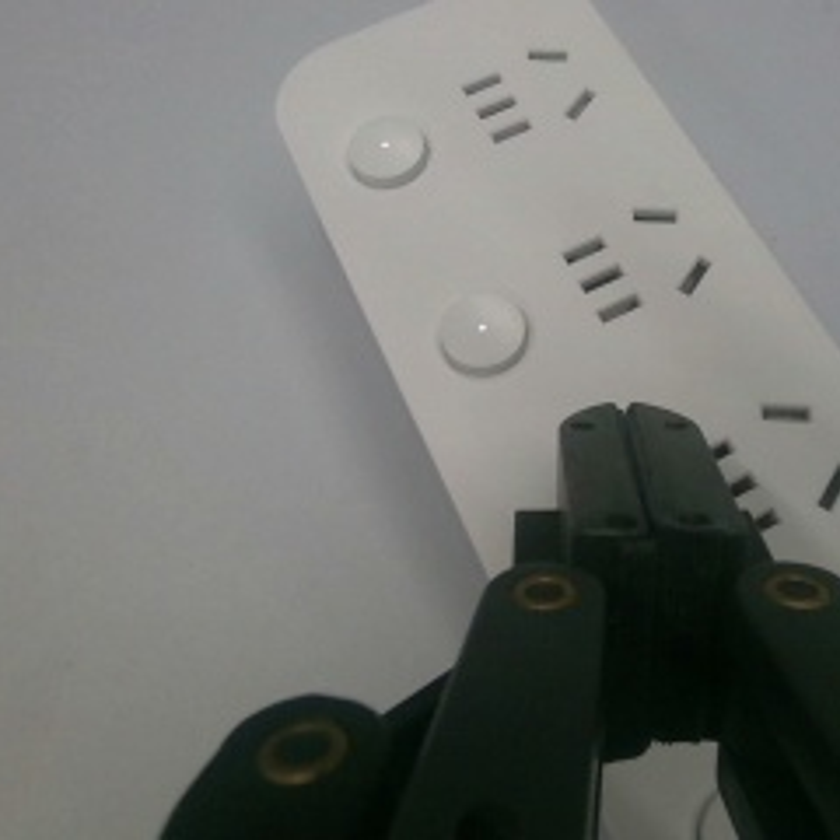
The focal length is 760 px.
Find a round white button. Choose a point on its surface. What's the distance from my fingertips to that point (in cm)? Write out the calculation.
Where the fingertips would meet: at (598, 463), depth ≈ 11.2 cm
Round white button: at (386, 148), depth ≈ 13.6 cm
Ahead = object depth − fingertip depth = 13.6 − 11.2 = 2.4 cm
Right of the fingertips ≈ -3.6 cm
Down from the fingertips ≈ -5.5 cm
Straight-line distance = √(ahead² + right² + down²) = √(2.4² + (-3.6)² + (-5.5)²) = 7.0 cm
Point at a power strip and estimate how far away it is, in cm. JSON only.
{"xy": [568, 278], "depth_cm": 12.8}
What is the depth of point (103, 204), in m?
0.176
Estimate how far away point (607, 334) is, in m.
0.124
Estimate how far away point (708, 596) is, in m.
0.074
